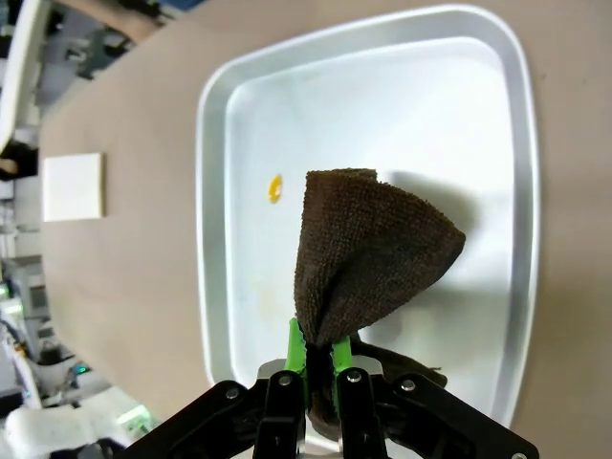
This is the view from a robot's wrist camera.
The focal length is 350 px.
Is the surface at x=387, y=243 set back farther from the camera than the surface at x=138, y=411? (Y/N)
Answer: N
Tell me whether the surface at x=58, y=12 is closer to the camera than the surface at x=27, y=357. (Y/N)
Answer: N
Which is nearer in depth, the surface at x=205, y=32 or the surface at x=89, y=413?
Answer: That would be the surface at x=205, y=32.
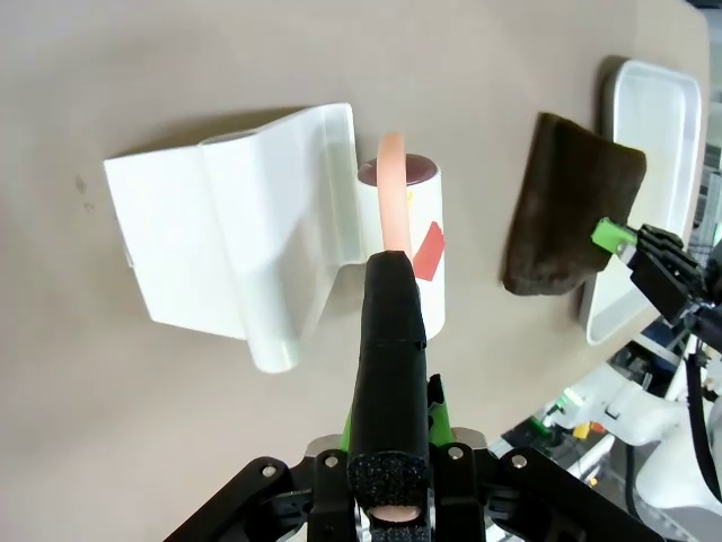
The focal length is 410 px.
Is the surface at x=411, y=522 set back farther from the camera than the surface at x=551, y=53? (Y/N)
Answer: N
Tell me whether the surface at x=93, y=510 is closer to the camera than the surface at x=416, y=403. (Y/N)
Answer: N
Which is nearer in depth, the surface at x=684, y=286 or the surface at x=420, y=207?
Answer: That would be the surface at x=420, y=207.
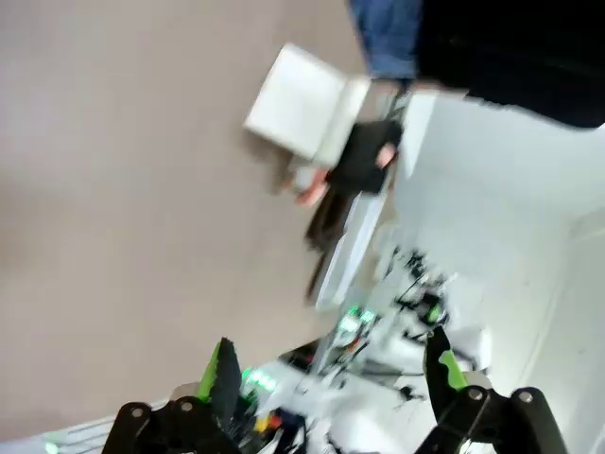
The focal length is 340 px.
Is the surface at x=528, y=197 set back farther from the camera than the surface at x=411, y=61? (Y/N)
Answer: Y
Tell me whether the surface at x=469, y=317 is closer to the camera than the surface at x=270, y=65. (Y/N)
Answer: N
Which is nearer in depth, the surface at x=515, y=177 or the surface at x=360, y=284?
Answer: That would be the surface at x=360, y=284.
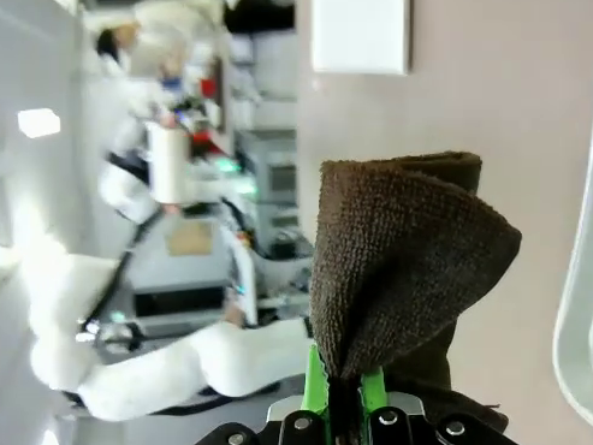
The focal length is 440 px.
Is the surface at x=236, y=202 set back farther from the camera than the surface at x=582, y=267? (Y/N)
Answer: Y
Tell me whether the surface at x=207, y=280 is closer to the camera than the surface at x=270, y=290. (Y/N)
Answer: N
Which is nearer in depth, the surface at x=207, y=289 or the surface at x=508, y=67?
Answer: That would be the surface at x=508, y=67.
